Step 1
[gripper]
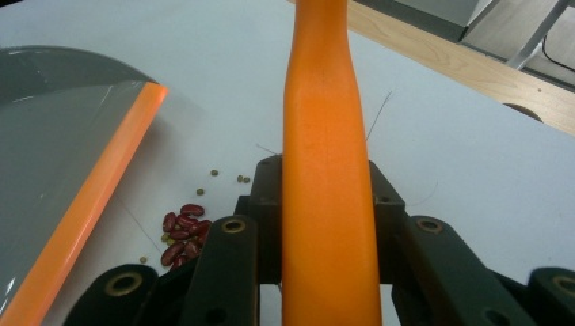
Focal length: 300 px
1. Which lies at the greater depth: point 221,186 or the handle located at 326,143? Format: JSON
{"estimate": "point 221,186"}
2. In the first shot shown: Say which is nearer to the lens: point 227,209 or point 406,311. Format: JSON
{"estimate": "point 406,311"}
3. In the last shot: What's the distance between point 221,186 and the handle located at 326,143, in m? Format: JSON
{"estimate_m": 0.146}
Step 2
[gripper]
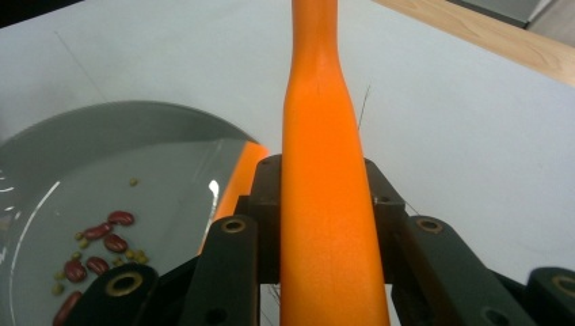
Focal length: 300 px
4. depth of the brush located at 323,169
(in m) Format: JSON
{"estimate_m": 0.081}
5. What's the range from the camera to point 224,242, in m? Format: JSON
{"estimate_m": 0.067}
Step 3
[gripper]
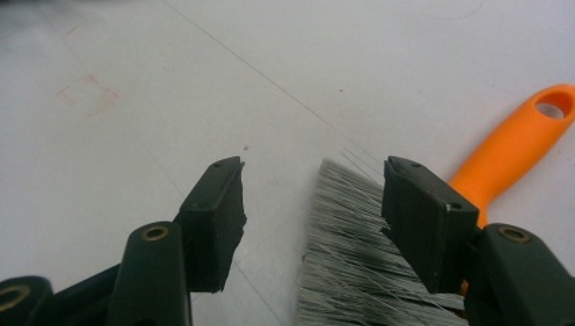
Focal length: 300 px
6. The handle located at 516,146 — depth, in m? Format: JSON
{"estimate_m": 0.147}
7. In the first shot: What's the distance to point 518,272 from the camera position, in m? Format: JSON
{"estimate_m": 0.182}
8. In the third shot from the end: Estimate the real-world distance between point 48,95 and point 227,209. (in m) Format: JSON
{"estimate_m": 0.197}
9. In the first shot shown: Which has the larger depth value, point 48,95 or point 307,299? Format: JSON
{"estimate": "point 48,95"}
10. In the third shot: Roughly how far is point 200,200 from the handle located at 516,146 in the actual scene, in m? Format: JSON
{"estimate_m": 0.157}
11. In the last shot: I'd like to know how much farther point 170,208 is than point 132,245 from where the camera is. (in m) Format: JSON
{"estimate_m": 0.094}
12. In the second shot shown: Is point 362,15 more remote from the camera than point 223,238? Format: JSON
{"estimate": true}
